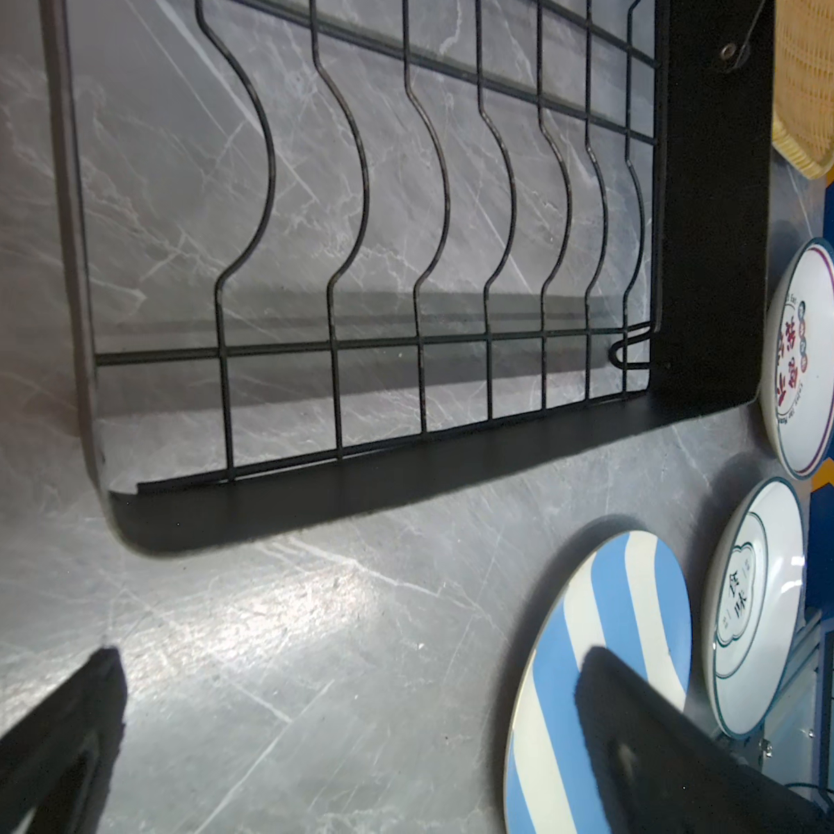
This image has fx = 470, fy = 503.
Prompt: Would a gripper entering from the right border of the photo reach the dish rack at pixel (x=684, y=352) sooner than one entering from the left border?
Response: yes

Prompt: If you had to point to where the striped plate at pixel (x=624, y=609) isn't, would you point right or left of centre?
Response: left

